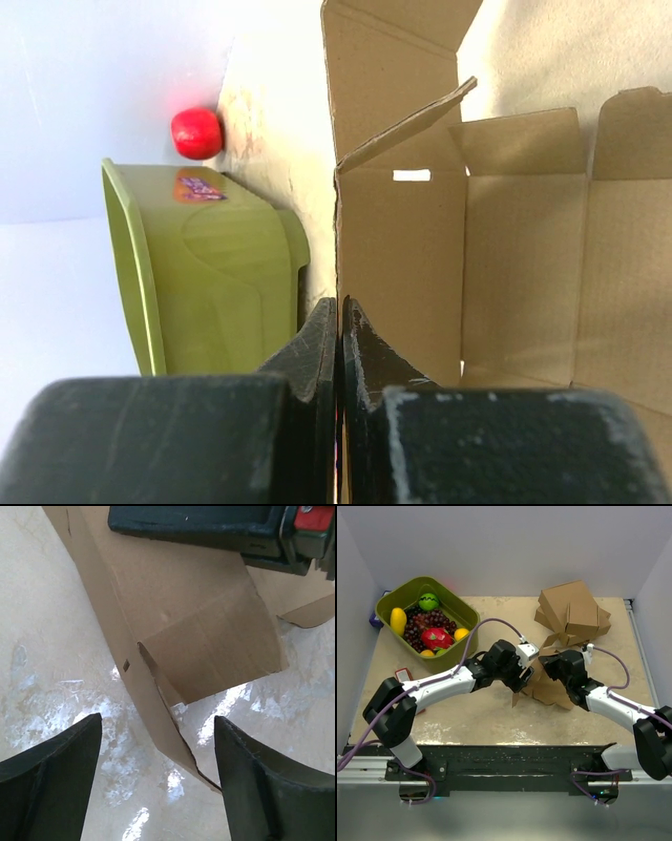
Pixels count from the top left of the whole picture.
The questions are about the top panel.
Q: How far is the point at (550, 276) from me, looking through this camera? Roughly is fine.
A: 8 inches
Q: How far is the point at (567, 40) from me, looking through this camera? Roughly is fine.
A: 7 inches
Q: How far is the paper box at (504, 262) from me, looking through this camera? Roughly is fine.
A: 9 inches
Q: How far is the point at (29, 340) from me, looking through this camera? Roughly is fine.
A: 27 inches
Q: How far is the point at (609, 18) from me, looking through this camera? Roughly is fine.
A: 7 inches
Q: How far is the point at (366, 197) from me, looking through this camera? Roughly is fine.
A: 7 inches
